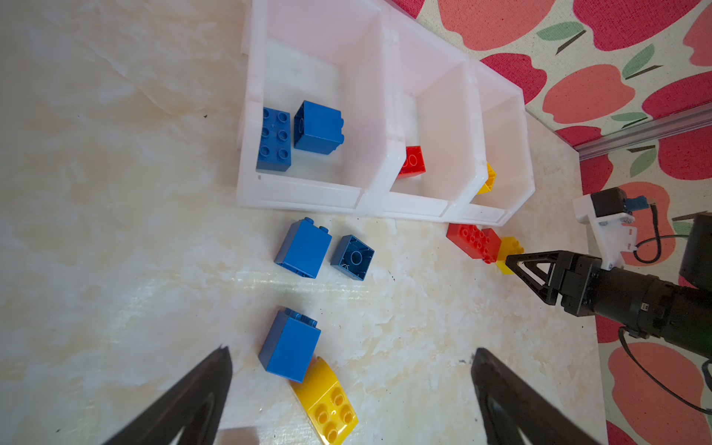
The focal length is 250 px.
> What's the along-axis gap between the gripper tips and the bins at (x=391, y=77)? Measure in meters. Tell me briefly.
0.189 m.
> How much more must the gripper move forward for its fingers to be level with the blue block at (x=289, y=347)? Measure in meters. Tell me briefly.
The blue block at (x=289, y=347): 0.067 m.
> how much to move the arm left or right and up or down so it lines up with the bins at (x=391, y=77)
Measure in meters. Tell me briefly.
Go 0.036 m to the right and 0.093 m up.
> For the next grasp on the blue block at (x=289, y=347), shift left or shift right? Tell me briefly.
It's left for the blue block at (x=289, y=347).
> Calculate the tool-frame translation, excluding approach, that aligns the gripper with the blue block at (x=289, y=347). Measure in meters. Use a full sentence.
It's 0.048 m to the left and 0.081 m down in the gripper's frame.
